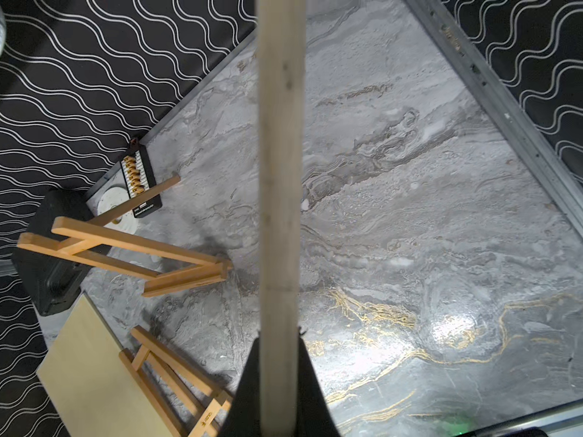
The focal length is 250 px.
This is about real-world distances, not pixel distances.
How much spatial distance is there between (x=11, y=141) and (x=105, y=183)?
0.174 meters

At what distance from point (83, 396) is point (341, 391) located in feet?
2.134

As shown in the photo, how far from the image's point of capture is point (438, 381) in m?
0.384

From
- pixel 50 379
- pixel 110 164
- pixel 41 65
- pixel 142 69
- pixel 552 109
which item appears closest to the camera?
pixel 552 109

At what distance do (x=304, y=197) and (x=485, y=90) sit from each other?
305mm

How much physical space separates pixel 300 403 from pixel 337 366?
41.5 centimetres

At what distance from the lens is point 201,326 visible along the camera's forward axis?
1.655ft

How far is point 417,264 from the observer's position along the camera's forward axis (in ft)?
1.281

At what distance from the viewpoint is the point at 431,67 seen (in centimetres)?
38.3

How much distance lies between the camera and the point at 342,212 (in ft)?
1.383

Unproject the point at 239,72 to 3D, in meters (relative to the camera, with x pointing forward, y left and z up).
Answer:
(0.474, 0.103, 0.269)

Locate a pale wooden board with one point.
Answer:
(280,170)

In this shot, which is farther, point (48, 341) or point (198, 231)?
point (48, 341)

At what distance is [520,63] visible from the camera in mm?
320

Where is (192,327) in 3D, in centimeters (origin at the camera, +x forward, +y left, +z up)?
(51.0, 20.9, -21.3)

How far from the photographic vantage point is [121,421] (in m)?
0.568

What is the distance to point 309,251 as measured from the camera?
0.439 meters

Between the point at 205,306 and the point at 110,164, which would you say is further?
the point at 110,164
